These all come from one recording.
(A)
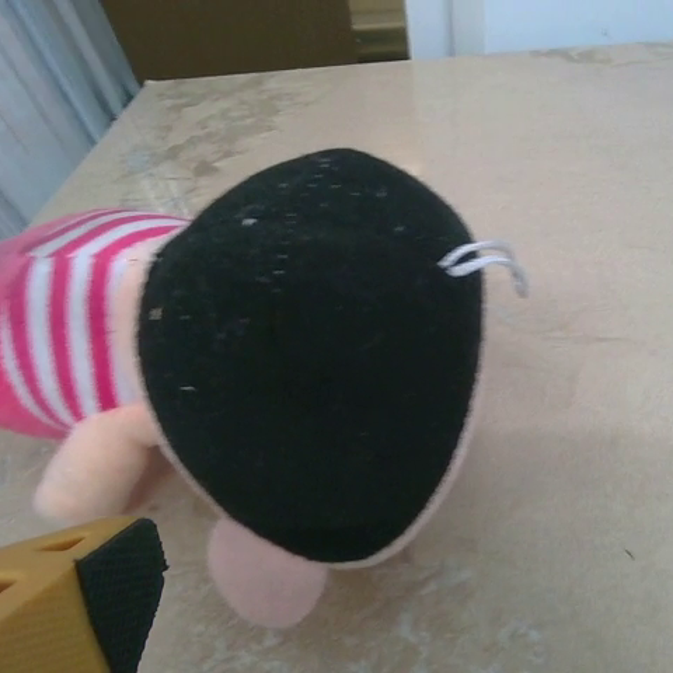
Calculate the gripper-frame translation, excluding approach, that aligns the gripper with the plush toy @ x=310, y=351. left 0.027m, up 0.015m
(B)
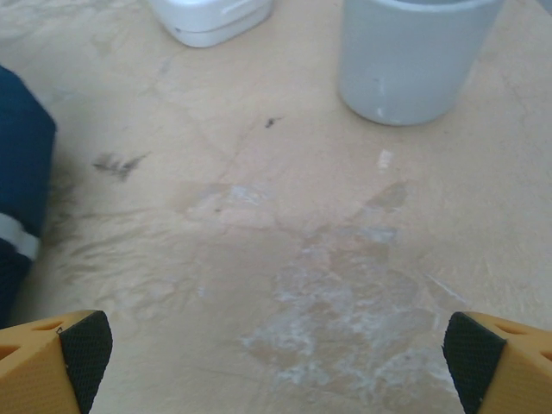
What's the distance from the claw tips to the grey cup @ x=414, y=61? 0.142m
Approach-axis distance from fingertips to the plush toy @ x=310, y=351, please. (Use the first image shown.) 0.040m
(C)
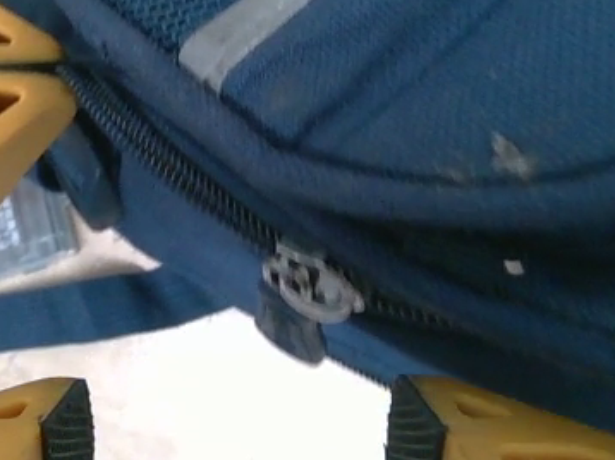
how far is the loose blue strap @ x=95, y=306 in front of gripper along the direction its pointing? 0.148m
